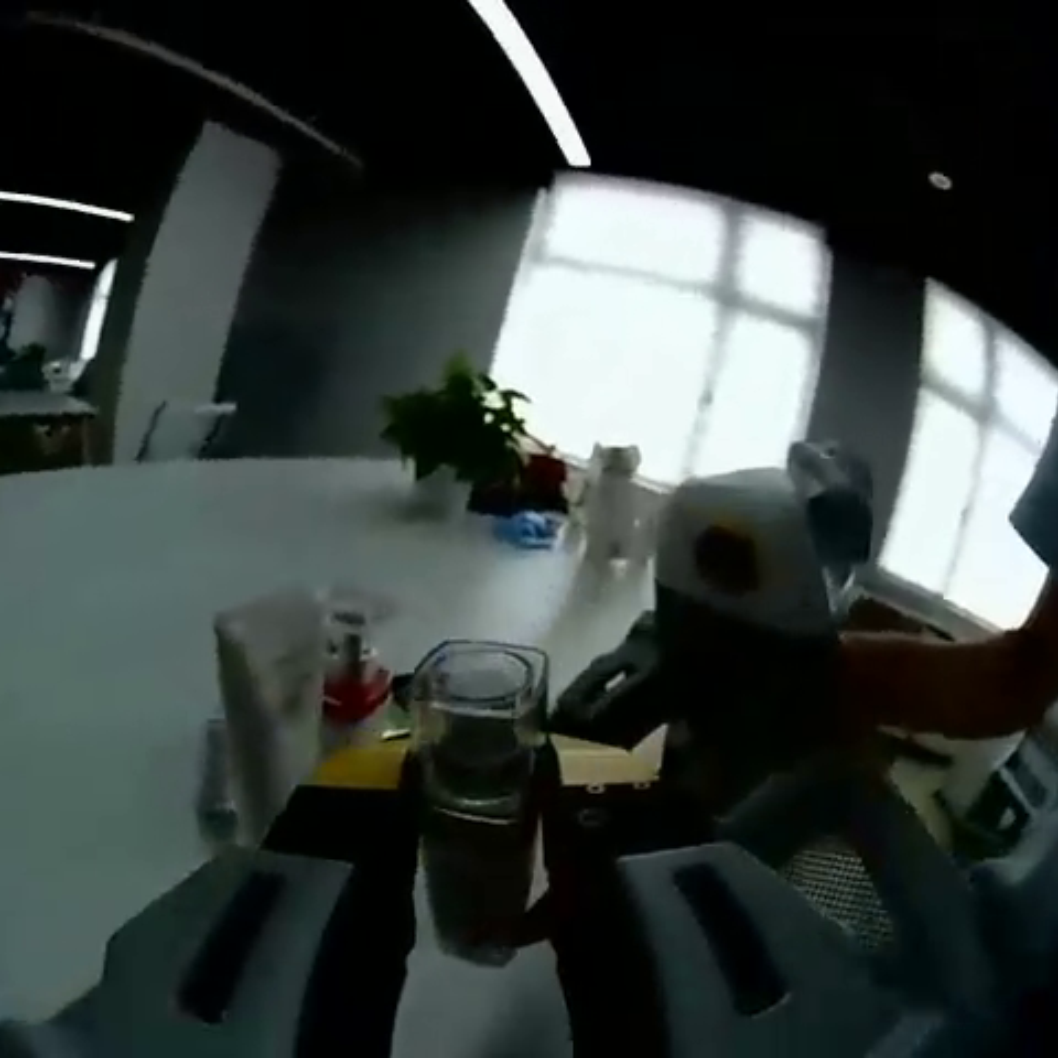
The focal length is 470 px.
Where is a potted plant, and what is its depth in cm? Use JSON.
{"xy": [461, 430], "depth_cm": 104.7}
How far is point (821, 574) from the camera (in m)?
0.113
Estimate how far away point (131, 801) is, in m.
0.204
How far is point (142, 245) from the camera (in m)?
1.704
